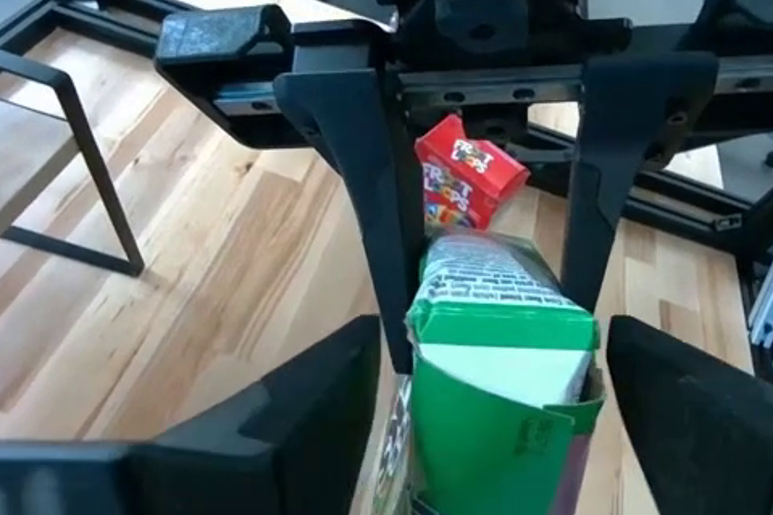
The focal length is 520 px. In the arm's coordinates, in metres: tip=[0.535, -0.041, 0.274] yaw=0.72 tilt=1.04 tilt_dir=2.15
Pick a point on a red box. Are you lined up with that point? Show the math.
Red box: pixel (473, 175)
Spot straight below the gripper: (501, 340)
Offset right in the picture ≈ 0.039 m, after correcting for the viewing angle (in raw pixels, the point is left of the landing spot)
Offset up in the picture ≈ 0.213 m
Picture right, in the arm's axes = (cos(yaw), sin(yaw)) = (cos(0.72), sin(0.72)) = (0.752, 0.659)
Picture up, in the arm's axes = (-sin(yaw), cos(yaw)) = (-0.659, 0.752)
Move = offset right × picture right + offset up × picture up = 0.039 × (0.752, 0.659) + 0.213 × (-0.659, 0.752) = (-0.111, 0.186) m
Target = tip + move = (0.535, -0.041) + (-0.111, 0.186) = (0.424, 0.145) m
Length of the move = √((-0.111)² + 0.186²) = 0.217 m
Lined up (within 0.02 m)? 0.217 ≥ 0.02, so no
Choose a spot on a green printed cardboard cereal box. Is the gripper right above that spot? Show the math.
Green printed cardboard cereal box: pixel (499, 401)
Spot straight below the gripper: (501, 340)
Offset right in the picture ≈ -0.008 m
Offset up in the picture ≈ -0.022 m
Picture right, in the arm's axes = (cos(yaw), sin(yaw)) = (cos(0.72), sin(0.72)) = (0.752, 0.659)
Picture up, in the arm's axes = (-sin(yaw), cos(yaw)) = (-0.659, 0.752)
Move = offset right × picture right + offset up × picture up = -0.008 × (0.752, 0.659) + (-0.022) × (-0.659, 0.752) = (0.008, -0.022) m
Target = tip + move = (0.535, -0.041) + (0.008, -0.022) = (0.543, -0.063) m
Length of the move = √(0.008² + (-0.022)²) = 0.023 m
Lined up (within 0.02 m)? 0.023 ≥ 0.02, so no
